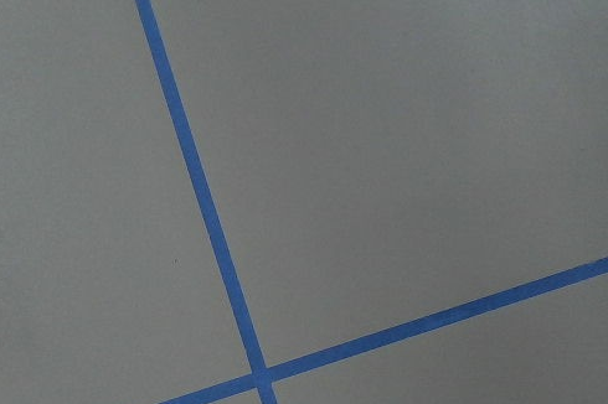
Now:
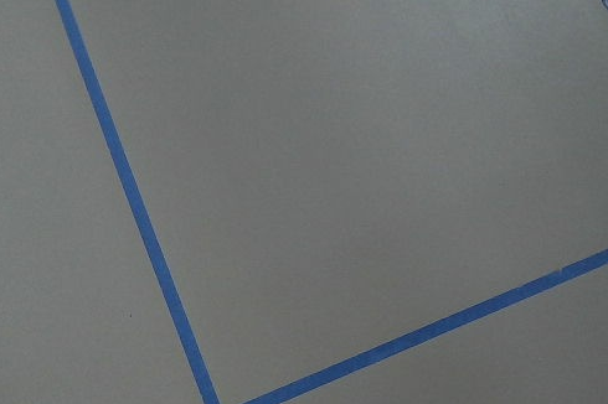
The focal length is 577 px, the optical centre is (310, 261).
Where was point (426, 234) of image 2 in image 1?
[496, 199]
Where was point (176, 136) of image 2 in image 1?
[234, 71]
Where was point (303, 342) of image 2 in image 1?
[355, 303]
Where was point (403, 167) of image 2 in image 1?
[478, 124]
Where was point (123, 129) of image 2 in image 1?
[177, 58]
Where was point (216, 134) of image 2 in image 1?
[277, 71]
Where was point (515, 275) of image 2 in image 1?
[587, 250]
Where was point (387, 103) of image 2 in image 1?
[467, 51]
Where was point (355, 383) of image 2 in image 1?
[407, 350]
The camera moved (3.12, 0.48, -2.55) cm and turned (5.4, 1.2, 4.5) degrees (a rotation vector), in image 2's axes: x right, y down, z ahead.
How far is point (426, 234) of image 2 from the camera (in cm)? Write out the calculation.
In image 1: (496, 199)
Lens distortion: small
Without the rotation = (496, 199) rotated by (-5.4, -1.2, -4.5) degrees = (478, 240)
Disparity in x = 478 - 426 = 52 px
Pixels from centre = 478 - 310 = 168 px
Depth = (focal length * move right - pixels from centre * move ahead) / disparity = (577 * 3.12 - 168 * (-2.55)) / 52 = (1800.24 - (-428.4)) / 52 = 2228.64 / 52 = 42.9 cm
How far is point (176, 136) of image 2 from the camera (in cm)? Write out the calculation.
In image 1: (234, 71)
Lens distortion: small
Without the rotation = (234, 71) rotated by (-5.4, -1.2, -4.5) degrees = (212, 136)
Disparity in x = 212 - 176 = 36 px
Pixels from centre = 212 - 310 = -98 px
Depth = (focal length * move right - pixels from centre * move ahead) / disparity = (577 * 3.12 - (-98) * (-2.55)) / 36 = (1800.24 - 249.9) / 36 = 1550.34 / 36 = 43.1 cm
